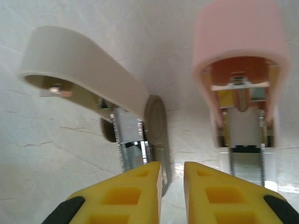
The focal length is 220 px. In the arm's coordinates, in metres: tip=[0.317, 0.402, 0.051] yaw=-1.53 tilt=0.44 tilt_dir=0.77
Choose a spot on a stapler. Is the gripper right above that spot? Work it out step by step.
Stapler: at (241, 39)
Going straight down, the gripper lands at: (190, 143)
Gap right in the picture: about 0.027 m
Gap up in the picture: about 0.051 m
Picture right, in the arm's axes = (cos(yaw), sin(yaw)) = (cos(-1.53), sin(-1.53)) = (0.041, -0.999)
Picture up, in the arm's axes = (-sin(yaw), cos(yaw)) = (0.999, 0.041)
Move = gap right * picture right + gap up * picture up = 0.027 * (0.041, -0.999) + 0.051 * (0.999, 0.041) = (0.052, -0.025) m
Target = tip + move = (0.317, 0.402) + (0.052, -0.025) = (0.369, 0.377) m
Length of the move = sqrt(0.052^2 + (-0.025)^2) = 0.058 m
Lined up (within 0.02 m)? 0.058 >= 0.02, so no
